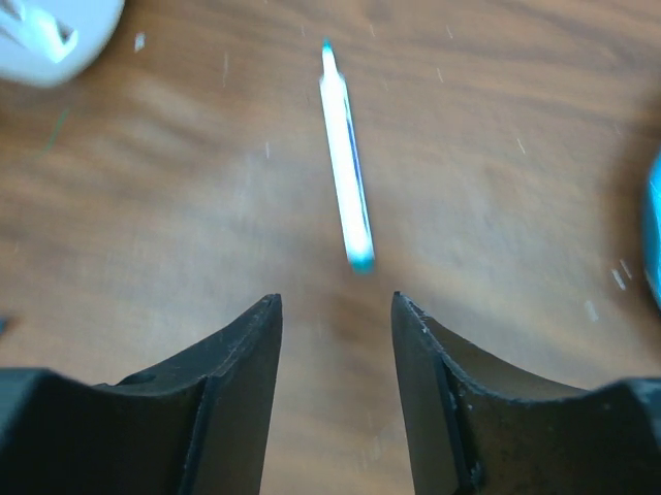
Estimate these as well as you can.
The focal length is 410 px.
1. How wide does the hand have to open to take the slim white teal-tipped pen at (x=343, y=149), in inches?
Close to 0.5 in.
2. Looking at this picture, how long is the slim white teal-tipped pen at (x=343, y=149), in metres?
Looks like 0.119 m.
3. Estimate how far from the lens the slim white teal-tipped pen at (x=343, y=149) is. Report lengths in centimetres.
Its depth is about 20.4 cm.
